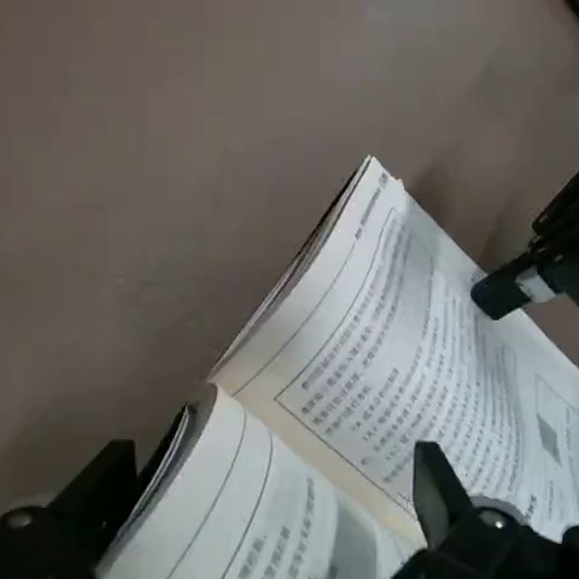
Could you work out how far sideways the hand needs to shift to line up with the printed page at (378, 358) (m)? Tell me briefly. 0.038 meters right, more or less.
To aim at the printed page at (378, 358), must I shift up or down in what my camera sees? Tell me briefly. Needs to go up.
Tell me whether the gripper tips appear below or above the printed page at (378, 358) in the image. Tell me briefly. The gripper tips appear below the printed page at (378, 358) in the image.
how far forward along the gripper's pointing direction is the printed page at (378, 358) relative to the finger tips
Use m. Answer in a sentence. The printed page at (378, 358) is 0.039 meters ahead.
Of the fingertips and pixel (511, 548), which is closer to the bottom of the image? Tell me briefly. Pixel (511, 548) is nearer the bottom of the image than the fingertips.
